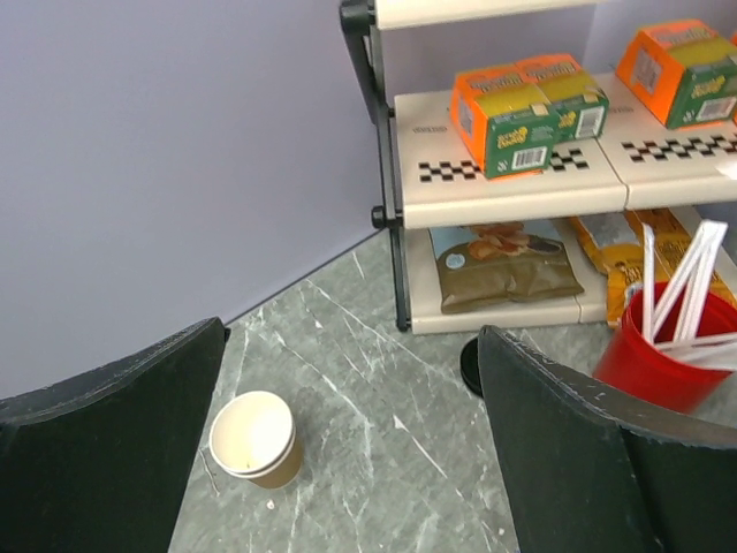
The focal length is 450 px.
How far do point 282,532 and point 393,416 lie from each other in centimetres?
18.3

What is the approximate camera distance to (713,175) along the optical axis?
1.490ft

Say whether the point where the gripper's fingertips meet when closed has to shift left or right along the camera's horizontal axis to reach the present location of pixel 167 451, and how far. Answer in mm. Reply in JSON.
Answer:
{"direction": "left", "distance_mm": 43}

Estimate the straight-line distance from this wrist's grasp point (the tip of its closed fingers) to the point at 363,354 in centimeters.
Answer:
49.6

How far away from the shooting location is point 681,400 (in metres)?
0.45

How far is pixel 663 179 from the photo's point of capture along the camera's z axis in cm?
45.9

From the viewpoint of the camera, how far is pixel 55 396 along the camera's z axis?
0.08 m

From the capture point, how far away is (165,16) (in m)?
0.43

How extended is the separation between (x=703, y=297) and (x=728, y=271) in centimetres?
23.2

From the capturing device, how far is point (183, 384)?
11.8cm

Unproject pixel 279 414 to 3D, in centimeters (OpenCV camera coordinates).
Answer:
(-9.4, 14.5, 48.4)

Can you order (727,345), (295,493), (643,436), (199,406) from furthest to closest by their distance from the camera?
(295,493), (727,345), (199,406), (643,436)

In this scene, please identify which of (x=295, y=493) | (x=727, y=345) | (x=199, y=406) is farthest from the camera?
(x=295, y=493)

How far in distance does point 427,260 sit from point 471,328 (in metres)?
0.12

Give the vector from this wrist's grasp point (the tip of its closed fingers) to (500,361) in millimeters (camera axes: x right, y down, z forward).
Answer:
(42, 5, -26)

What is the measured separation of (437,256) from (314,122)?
25.5 cm

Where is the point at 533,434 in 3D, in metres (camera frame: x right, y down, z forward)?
(0.037, 0.034, 0.098)

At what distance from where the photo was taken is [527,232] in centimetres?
65.8

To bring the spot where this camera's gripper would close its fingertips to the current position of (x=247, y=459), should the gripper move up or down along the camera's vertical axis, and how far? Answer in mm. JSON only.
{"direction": "down", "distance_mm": 166}

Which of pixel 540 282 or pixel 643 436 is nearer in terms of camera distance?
pixel 643 436

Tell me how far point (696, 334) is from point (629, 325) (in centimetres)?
9.2

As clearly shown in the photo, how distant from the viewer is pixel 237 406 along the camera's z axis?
19.50 inches

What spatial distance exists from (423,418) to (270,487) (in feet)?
0.65

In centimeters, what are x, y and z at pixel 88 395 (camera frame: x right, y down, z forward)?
(-5.2, 2.2, 8.4)

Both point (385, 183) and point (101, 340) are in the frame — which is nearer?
point (385, 183)

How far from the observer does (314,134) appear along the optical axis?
0.61 m

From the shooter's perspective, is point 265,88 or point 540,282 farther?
point 540,282
